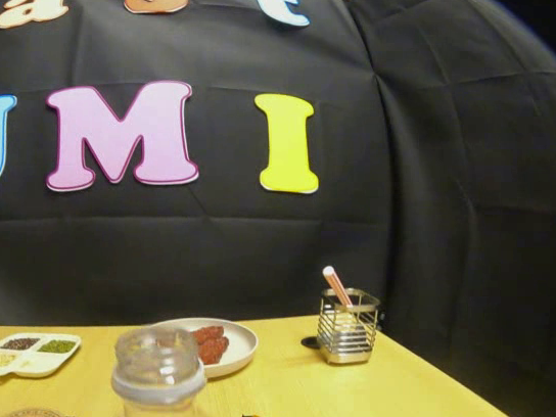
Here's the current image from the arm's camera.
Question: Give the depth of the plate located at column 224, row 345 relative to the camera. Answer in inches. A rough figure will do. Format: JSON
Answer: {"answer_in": 17}

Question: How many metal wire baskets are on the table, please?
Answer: There is one metal wire basket on the table.

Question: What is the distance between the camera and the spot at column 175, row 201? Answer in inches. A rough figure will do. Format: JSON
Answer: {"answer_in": 27}

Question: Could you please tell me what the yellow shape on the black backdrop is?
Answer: It is a cut-out of the capital letter I.

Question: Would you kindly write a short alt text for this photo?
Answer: A light wooden table with food dishes, a clear container and a metal basket stands before a black backdrop decorated with colourful letters.

